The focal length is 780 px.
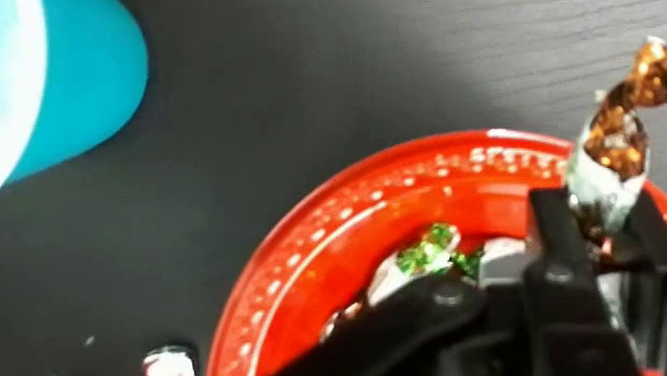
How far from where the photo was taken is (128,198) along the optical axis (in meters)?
0.303

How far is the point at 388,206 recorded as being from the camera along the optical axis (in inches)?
9.58

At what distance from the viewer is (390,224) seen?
25.6cm

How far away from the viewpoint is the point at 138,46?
0.932 feet

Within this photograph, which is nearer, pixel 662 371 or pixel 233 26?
pixel 662 371

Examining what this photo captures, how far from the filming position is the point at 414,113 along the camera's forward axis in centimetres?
28.9

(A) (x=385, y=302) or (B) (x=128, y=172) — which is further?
(B) (x=128, y=172)

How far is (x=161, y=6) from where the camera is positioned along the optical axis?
0.964 feet

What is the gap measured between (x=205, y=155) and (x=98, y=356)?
0.280ft

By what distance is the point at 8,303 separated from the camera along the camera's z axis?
0.312 meters

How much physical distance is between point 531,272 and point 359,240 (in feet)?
0.419

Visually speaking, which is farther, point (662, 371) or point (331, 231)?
point (331, 231)

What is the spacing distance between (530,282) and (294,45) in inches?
7.31

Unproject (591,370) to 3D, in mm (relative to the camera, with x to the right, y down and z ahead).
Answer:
(32, 22, 93)

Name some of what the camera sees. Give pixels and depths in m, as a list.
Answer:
- wrapped candy (610, 168): 0.148 m

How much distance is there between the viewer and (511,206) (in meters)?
0.263

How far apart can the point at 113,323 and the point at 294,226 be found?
10.4 centimetres

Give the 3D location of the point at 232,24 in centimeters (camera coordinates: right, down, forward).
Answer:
(-3.6, -6.0, 29.2)
